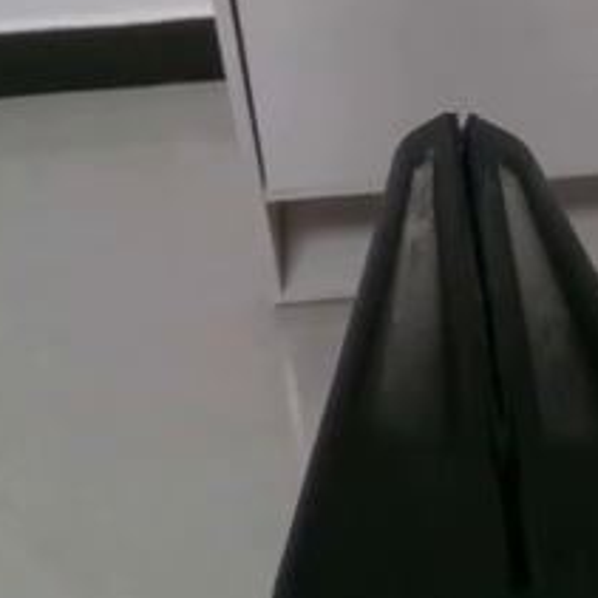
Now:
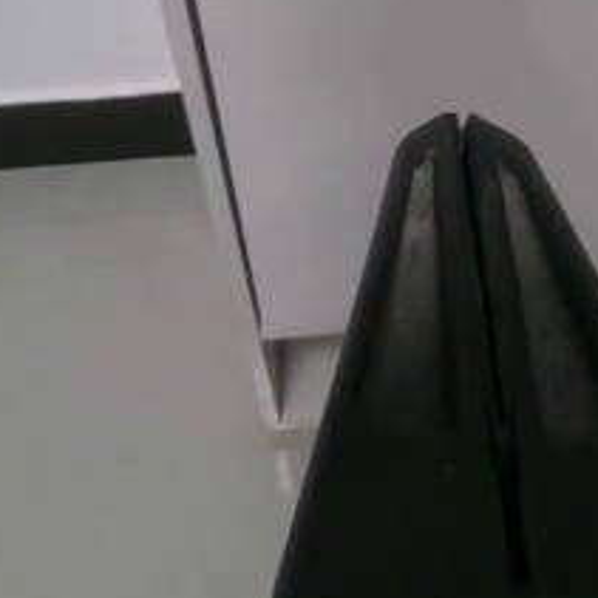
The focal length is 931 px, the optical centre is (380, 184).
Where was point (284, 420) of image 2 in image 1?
[288, 293]
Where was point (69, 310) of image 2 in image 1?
[94, 212]
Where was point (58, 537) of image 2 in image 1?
[87, 397]
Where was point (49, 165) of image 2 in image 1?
[74, 92]
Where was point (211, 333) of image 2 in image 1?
[221, 229]
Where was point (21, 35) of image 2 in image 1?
out of view
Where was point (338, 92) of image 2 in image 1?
out of view
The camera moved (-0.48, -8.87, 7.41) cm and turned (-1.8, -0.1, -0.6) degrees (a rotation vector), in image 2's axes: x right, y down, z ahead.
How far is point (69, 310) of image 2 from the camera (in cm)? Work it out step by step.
Same point in image 1: (94, 212)
Lens distortion: small
With the camera's turn undone = (94, 212) rotated by (1.8, 0.1, 0.6) degrees = (96, 180)
Shift in y = 180 - 310 = -130 px
Pixels from centre = 180 - 184 = -4 px
Depth = (focal length * move down - pixels from centre * move ahead) / shift = (931 * (-8.87) - (-4) * 7.41) / (-130) = (-8257.97 - (-29.64)) / (-130) = -8228.33 / (-130) = 63.3 cm
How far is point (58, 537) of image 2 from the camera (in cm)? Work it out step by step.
Same point in image 1: (87, 397)
Lens distortion: small
With the camera's turn undone = (87, 397) rotated by (1.8, 0.1, 0.6) degrees = (89, 363)
Shift in y = 363 - 537 = -174 px
Pixels from centre = 363 - 184 = 179 px
Depth = (focal length * move down - pixels from centre * move ahead) / shift = (931 * (-8.87) - 179 * 7.41) / (-174) = (-8257.97 - 1326.39) / (-174) = -9584.36 / (-174) = 55.1 cm
